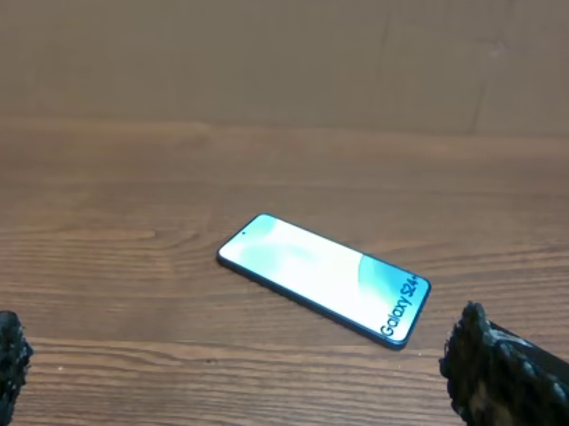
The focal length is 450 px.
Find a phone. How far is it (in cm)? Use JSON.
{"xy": [371, 295], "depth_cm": 33.5}
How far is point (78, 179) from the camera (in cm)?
48.5
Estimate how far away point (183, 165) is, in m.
0.518
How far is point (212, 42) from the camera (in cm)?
58.3
